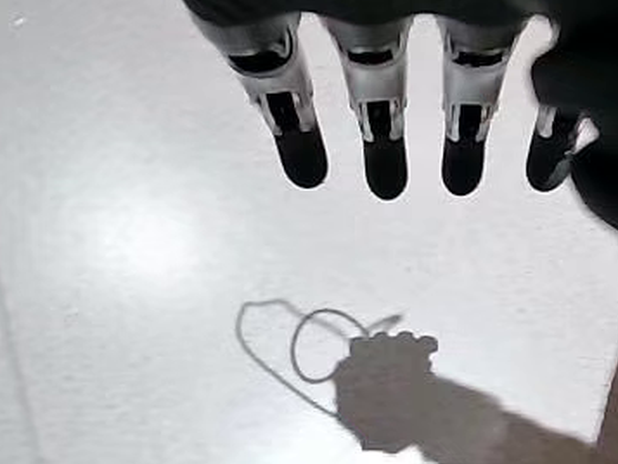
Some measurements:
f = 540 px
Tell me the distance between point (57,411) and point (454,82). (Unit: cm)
approximately 47.8cm
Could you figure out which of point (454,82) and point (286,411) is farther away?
point (286,411)
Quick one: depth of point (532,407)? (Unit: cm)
approximately 47.7cm
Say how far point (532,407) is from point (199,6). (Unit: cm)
approximately 48.9cm
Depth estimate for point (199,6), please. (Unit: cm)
approximately 9.4cm
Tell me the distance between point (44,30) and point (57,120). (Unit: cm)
approximately 11.1cm
